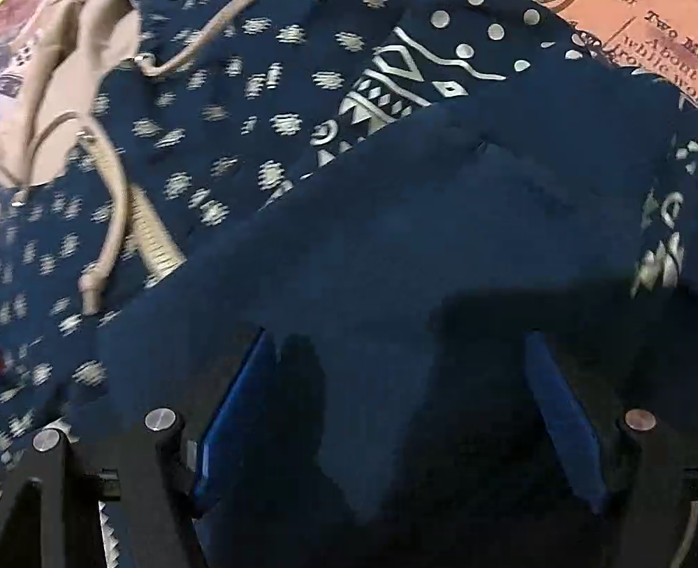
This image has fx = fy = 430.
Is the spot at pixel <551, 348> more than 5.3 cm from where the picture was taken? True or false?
True
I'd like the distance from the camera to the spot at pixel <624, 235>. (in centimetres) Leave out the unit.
10.7
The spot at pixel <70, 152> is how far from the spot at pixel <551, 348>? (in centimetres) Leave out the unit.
23.7
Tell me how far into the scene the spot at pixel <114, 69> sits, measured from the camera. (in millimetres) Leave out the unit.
168
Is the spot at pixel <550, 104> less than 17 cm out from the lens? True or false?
True
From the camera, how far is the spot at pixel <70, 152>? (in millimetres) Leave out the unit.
189
